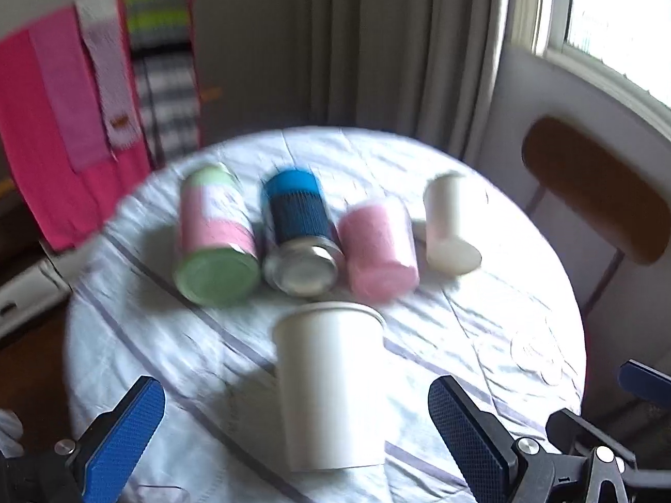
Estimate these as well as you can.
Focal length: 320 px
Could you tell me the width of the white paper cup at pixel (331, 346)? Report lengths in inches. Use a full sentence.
The white paper cup at pixel (331, 346) is approximately 2.3 inches in width.
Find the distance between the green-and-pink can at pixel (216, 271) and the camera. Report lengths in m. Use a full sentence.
Seen from the camera, the green-and-pink can at pixel (216, 271) lies at a depth of 0.234 meters.
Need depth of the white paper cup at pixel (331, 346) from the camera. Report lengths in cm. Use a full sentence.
From the viewpoint of this photo, the white paper cup at pixel (331, 346) is 16.6 centimeters away.
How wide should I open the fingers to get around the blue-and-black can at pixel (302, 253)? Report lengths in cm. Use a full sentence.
Width-wise, the blue-and-black can at pixel (302, 253) comes in at 5.6 centimeters.
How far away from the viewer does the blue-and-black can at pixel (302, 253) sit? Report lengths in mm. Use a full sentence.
The blue-and-black can at pixel (302, 253) has a depth from the camera of 232 millimeters.
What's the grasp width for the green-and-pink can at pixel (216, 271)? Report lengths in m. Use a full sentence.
From the image, the width of the green-and-pink can at pixel (216, 271) is estimated at 0.060 meters.
